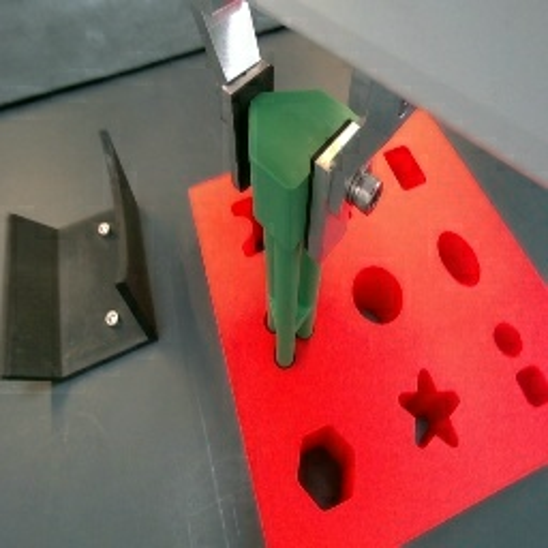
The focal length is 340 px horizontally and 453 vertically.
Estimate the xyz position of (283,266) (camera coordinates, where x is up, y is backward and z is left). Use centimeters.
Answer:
(0.2, -14.8, -0.7)

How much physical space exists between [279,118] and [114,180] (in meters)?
0.189

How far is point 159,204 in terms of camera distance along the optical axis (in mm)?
336

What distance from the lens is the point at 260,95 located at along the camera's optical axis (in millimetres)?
137

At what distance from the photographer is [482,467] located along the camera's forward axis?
0.189 m

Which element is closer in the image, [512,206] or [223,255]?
[223,255]

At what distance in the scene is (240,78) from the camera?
13.1 cm

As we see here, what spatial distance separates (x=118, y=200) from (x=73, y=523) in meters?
0.177

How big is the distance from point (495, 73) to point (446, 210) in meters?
0.230

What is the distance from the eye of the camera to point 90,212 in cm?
33.4

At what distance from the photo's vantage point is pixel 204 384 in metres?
0.263

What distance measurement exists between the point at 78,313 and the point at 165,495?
13.7 centimetres

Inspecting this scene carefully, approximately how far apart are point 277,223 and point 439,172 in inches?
8.31

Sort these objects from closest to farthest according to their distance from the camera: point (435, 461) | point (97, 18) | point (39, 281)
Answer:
point (435, 461)
point (39, 281)
point (97, 18)

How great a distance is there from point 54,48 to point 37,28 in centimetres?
2.2

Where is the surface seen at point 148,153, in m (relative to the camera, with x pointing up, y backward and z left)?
(0.100, -0.366, 0.131)

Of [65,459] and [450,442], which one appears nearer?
[450,442]

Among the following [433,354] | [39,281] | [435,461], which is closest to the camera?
[435,461]

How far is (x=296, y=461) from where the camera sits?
19.3 cm

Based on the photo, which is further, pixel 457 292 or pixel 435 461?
pixel 457 292

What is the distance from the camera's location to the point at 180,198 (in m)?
0.339

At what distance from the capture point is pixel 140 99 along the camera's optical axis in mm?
401

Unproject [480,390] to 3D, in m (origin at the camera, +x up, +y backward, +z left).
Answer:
(-0.055, -0.207, -0.133)
